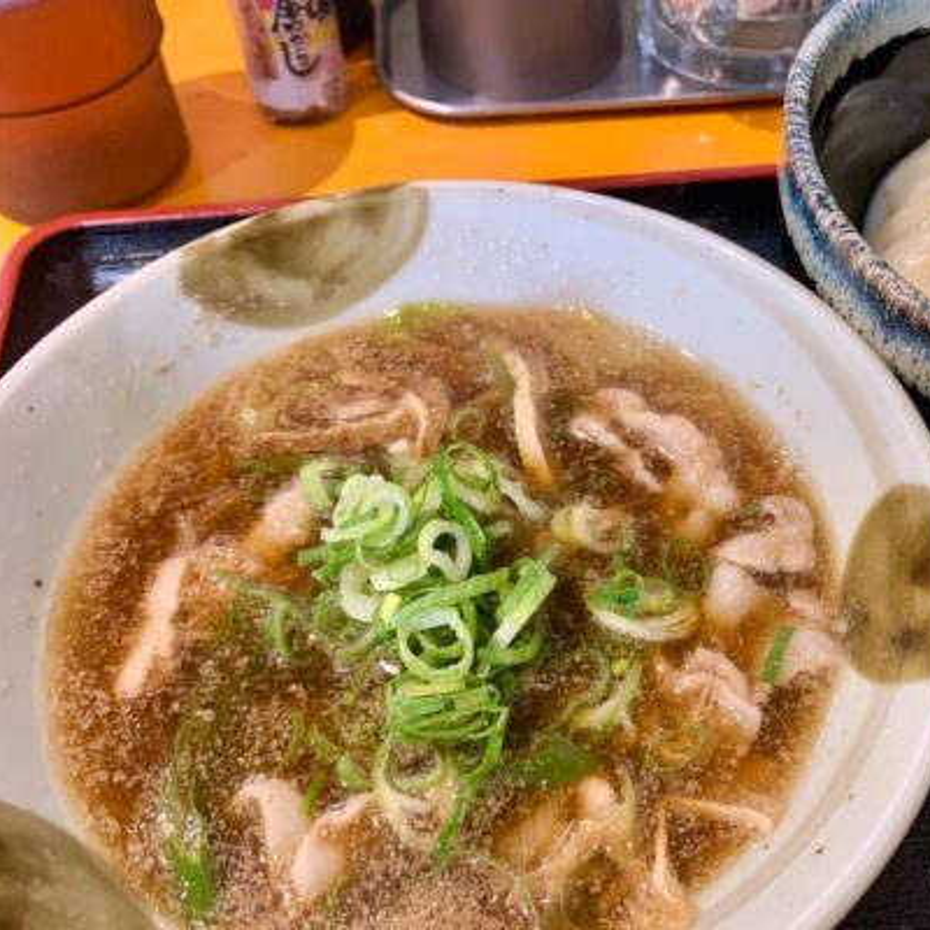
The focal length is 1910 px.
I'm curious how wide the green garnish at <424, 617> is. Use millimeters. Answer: About 62 millimeters
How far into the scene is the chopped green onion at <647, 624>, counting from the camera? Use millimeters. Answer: About 438 millimeters
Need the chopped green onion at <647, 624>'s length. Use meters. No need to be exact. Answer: About 0.02 meters
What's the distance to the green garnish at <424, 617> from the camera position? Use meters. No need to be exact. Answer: About 0.42 meters
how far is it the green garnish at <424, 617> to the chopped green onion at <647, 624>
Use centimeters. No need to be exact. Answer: About 5 centimeters
